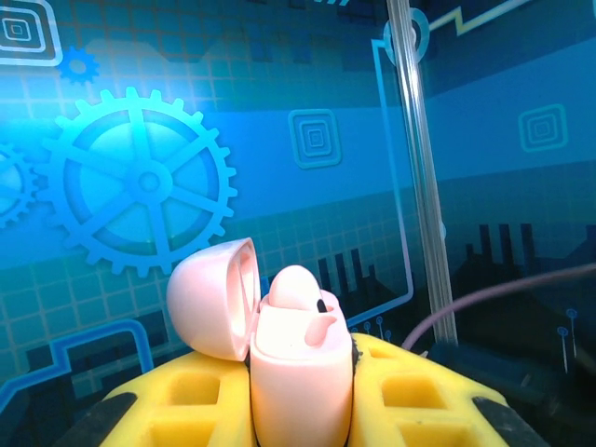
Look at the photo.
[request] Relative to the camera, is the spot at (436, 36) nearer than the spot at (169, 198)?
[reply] no
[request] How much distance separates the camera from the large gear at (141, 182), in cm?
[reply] 55.1 centimeters
